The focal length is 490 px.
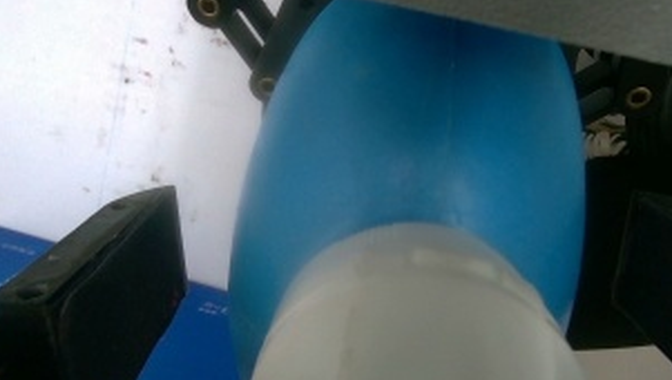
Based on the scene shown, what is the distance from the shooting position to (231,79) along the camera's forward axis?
35.6 cm

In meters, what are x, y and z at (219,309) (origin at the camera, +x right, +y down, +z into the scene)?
(-0.087, 0.090, 0.370)

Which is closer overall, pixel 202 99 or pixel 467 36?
pixel 467 36

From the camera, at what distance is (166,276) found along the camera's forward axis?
98 mm

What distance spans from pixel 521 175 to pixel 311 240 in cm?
3.6

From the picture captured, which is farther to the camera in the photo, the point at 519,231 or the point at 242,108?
the point at 242,108

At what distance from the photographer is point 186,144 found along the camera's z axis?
1.220 feet

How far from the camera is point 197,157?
374mm

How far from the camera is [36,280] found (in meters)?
0.068

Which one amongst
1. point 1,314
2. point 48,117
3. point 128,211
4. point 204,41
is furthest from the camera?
point 48,117

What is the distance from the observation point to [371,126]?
0.255ft

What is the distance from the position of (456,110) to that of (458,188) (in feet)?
0.043

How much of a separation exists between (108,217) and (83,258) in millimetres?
15

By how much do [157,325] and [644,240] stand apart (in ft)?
0.302

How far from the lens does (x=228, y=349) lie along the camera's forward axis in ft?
1.087

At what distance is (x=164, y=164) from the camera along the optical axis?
0.377 metres

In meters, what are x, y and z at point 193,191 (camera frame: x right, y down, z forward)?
(-0.111, 0.001, 0.381)

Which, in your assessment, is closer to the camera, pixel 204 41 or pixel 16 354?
pixel 16 354

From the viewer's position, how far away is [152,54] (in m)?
0.357

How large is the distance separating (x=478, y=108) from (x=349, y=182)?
24 mm

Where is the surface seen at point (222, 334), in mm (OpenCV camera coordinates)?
(-79, 101, 344)

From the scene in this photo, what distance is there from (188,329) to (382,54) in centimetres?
30.3

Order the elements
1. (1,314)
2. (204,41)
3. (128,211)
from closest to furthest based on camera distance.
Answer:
(1,314), (128,211), (204,41)
